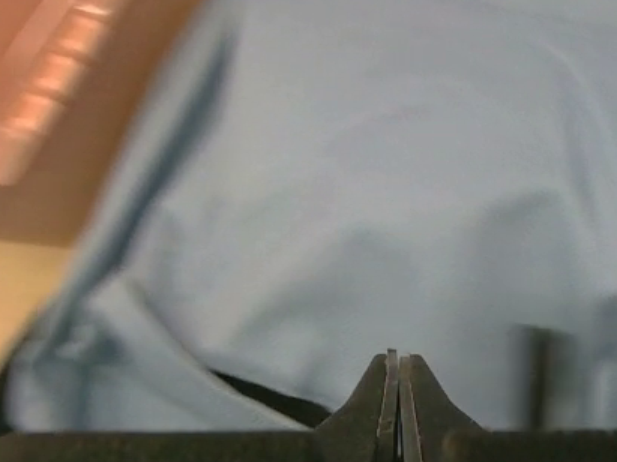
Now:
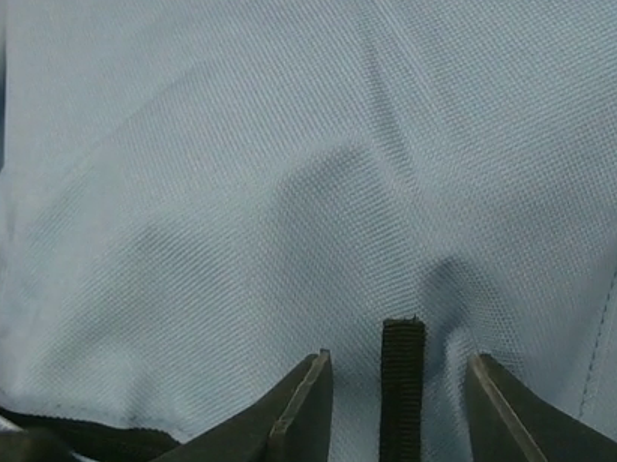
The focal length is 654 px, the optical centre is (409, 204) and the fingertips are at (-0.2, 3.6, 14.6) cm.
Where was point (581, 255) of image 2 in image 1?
out of view
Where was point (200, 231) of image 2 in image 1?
[400, 240]
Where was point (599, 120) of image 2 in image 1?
out of view
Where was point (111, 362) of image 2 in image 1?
[296, 338]
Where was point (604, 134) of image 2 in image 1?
out of view
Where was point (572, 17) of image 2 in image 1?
out of view
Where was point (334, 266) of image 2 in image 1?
[516, 286]
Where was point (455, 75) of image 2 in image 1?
out of view
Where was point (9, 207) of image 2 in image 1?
[210, 196]
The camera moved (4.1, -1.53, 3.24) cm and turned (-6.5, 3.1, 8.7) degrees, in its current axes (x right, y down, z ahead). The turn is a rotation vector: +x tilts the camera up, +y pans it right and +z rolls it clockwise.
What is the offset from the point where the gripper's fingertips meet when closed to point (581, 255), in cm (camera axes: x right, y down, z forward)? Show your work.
Same point in image 1: out of view, so can't triangulate
Depth by eye ≈ 16.4 cm
Right of the camera = (x − centre x) × depth / focal length = (581 − 409) × 16.4 / 654 = 4.3 cm
Down from the camera = (y − centre y) × depth / focal length = (255 − 204) × 16.4 / 654 = 1.3 cm
From the fingertips = (right, down, depth) − fingertips = (4.3, 1.3, 16.4) − (-0.2, 3.6, 14.6) = (4.5, -2.3, 1.8) cm
Between the fingers? no
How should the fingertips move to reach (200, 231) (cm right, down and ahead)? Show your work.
Same point in image 1: (400, 240)
Lens distortion: small
Without the rotation = (400, 240) rotated by (6.5, -3.1, -8.7) degrees = (365, 170)
Disparity in x = 365 − 200 = 165 px
Pixels from centre = 365 − 409 = -44 px
Depth = (focal length × move right − pixels from centre × move ahead) / disparity = (654 × 4.1 − (-44) × 3.24) / 165 = (2681.4 − (-142.56)) / 165 = 2823.96 / 165 = 17.1 cm
Right of the camera = (x − centre x) × depth / focal length = (200 − 409) × 17.1 / 654 = -5.5 cm
Down from the camera = (y − centre y) × depth / focal length = (231 − 204) × 17.1 / 654 = 0.7 cm
From the fingertips = (right, down, depth) − fingertips = (-5.5, 0.7, 17.1) − (-0.2, 3.6, 14.6) = (-5.3, -2.9, 2.5) cm
Between the fingers? no
